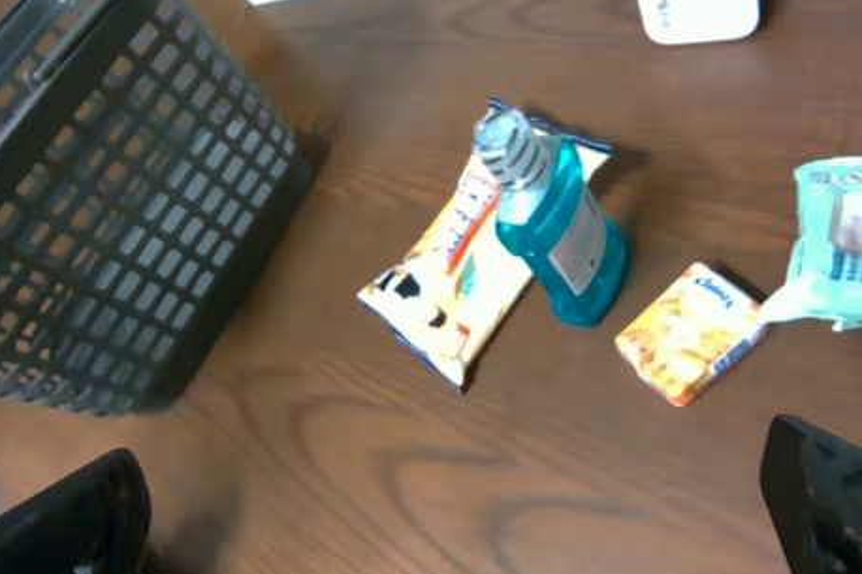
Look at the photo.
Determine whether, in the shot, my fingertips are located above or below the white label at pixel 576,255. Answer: below
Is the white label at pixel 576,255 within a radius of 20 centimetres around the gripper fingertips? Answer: no
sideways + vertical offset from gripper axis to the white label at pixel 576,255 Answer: right by 8.5 centimetres, down by 8.0 centimetres
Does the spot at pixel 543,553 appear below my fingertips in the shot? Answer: yes
